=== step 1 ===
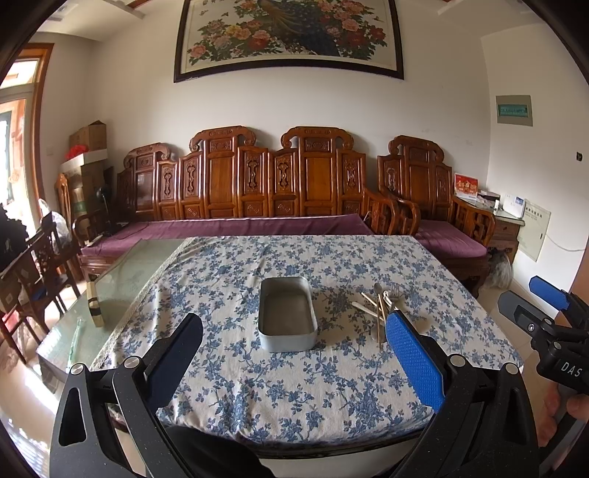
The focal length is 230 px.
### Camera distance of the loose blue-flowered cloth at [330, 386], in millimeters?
Approximately 359 millimeters

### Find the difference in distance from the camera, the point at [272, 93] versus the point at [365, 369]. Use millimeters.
Approximately 966 millimeters

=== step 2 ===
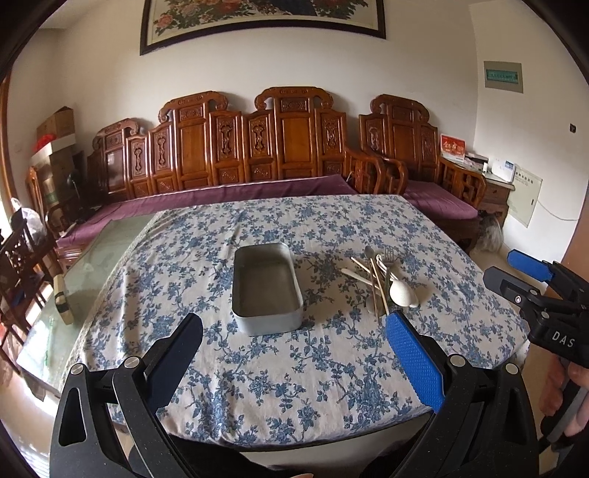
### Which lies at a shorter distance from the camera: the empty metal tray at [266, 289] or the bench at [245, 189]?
The empty metal tray

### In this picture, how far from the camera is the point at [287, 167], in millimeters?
Approximately 1428 millimeters

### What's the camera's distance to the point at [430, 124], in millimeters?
Approximately 1373 millimeters

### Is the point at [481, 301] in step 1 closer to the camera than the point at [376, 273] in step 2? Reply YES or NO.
NO

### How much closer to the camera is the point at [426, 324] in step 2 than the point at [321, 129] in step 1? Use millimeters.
1060 millimeters

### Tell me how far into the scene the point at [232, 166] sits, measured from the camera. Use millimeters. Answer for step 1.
Approximately 1511 millimeters

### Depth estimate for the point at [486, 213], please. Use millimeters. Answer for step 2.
Approximately 1274 millimeters

